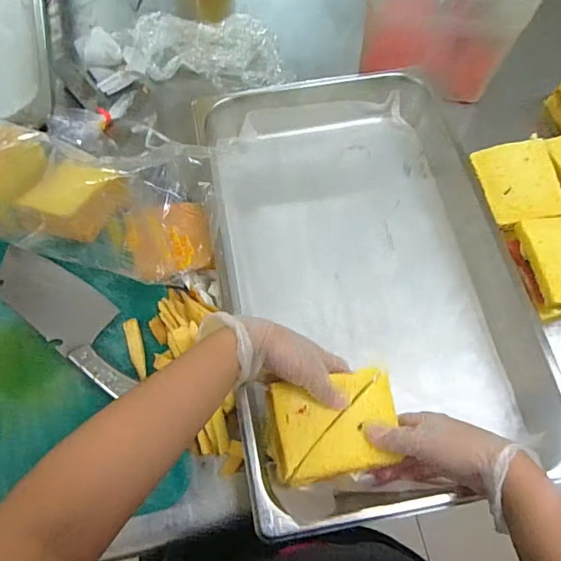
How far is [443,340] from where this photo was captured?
0.537 m

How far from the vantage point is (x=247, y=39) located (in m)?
0.715

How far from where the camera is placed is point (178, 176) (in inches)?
21.70

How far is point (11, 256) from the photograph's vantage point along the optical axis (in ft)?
1.790

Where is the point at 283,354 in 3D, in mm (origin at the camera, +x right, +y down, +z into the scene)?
(3, 64, 397)

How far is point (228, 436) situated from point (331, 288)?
0.215 m

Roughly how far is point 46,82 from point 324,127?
390 millimetres

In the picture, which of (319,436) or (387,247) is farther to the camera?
(387,247)

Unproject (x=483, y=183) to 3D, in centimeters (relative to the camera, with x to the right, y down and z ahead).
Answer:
(24.5, -11.7, 55.7)

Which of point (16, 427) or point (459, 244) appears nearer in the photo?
point (16, 427)

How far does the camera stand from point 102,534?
11.12 inches

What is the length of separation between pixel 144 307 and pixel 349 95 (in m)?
0.406

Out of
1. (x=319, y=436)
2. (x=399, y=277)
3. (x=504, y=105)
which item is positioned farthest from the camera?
(x=504, y=105)

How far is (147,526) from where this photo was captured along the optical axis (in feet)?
1.499

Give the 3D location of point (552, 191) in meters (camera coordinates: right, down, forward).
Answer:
(0.323, -0.105, 0.548)

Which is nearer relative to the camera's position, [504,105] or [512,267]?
[512,267]

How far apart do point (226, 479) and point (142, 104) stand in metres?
0.539

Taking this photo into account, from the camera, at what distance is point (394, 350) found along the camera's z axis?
537mm

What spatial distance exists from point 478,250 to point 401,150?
0.190 metres

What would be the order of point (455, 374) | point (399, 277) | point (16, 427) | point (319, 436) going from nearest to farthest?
point (319, 436)
point (16, 427)
point (455, 374)
point (399, 277)

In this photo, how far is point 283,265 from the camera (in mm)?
577

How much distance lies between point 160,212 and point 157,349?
0.535 ft

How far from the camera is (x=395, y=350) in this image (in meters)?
0.537
